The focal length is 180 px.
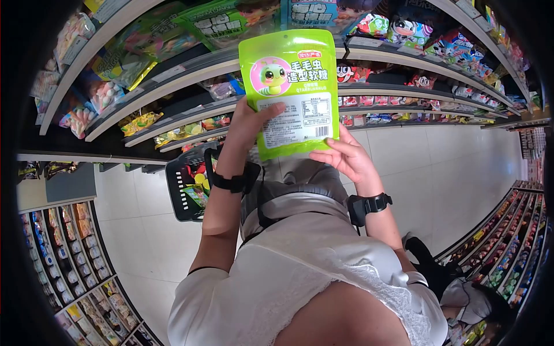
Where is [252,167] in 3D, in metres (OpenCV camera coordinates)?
(-0.081, -0.022, 0.403)

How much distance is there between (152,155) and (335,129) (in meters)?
1.113

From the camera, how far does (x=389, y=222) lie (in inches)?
13.38

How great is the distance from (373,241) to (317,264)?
10.3 cm

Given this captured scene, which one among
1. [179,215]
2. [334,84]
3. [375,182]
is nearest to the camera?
[334,84]

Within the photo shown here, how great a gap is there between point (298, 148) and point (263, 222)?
0.176 meters

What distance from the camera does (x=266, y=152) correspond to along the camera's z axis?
0.364 metres

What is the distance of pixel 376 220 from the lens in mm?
348

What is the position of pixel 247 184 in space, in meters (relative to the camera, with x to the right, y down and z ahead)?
(-0.090, 0.018, 0.397)

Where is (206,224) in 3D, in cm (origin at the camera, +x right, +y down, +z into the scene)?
(-17.4, 10.2, 34.2)

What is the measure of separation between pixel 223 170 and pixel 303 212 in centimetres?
18.7

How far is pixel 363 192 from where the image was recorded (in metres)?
0.361

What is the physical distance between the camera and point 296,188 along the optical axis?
0.448m

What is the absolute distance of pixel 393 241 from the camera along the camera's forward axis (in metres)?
0.332

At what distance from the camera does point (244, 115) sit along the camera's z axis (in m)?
0.300

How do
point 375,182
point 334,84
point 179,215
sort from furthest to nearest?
point 179,215 → point 375,182 → point 334,84

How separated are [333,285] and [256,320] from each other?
0.096m

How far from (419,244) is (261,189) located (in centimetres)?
156.8

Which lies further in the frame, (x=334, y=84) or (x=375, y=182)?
(x=375, y=182)

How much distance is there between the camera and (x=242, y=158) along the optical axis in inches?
13.15

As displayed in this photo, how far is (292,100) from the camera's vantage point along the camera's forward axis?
0.992ft

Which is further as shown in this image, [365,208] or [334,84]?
[365,208]
